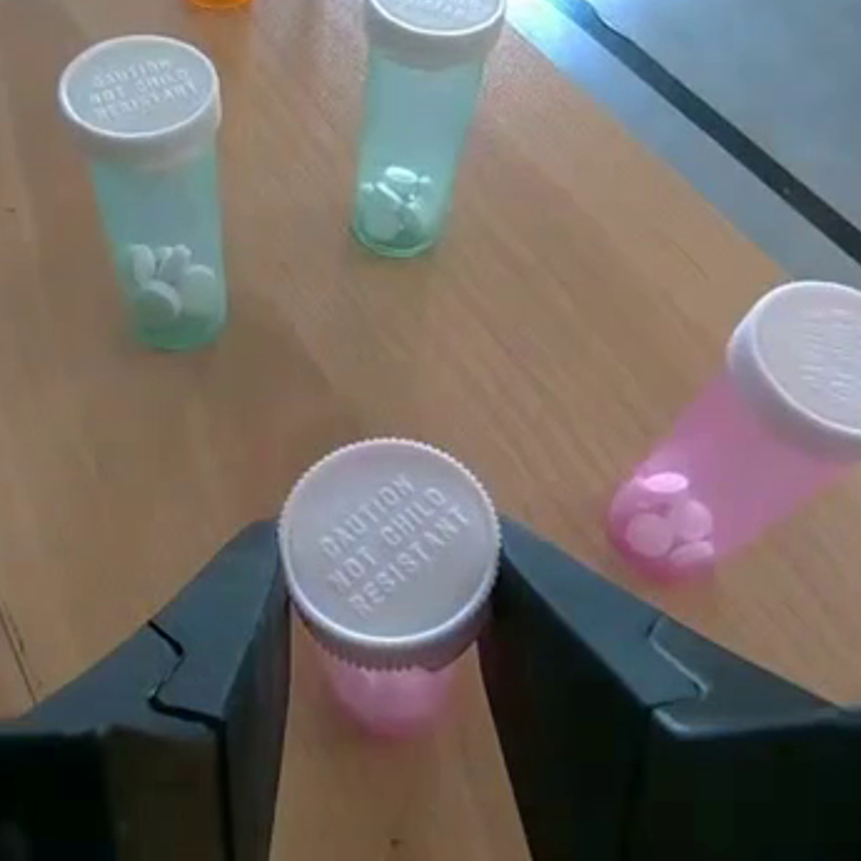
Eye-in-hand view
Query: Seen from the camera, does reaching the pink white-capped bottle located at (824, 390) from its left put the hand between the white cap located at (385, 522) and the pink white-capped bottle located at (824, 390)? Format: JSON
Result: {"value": "yes"}
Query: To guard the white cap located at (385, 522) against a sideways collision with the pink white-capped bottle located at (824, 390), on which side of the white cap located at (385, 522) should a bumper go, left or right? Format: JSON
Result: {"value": "right"}
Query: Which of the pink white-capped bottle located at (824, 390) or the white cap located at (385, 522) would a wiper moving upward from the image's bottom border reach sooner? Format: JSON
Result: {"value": "the white cap"}
